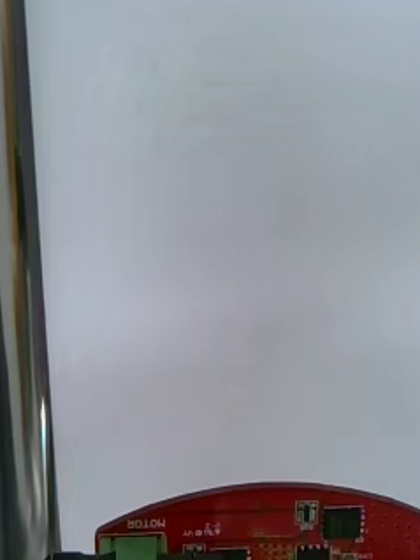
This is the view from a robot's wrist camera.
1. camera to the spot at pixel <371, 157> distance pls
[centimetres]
It's about 18.5 cm away.
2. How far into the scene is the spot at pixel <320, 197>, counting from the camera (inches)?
The depth is 7.3 in.
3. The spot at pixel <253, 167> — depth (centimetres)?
17.7 cm from the camera.
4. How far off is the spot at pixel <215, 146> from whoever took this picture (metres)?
Somewhere near 0.172 m.
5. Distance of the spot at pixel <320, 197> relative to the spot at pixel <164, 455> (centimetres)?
Looks like 8.5 cm.
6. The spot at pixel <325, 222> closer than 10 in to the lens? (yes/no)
Yes.
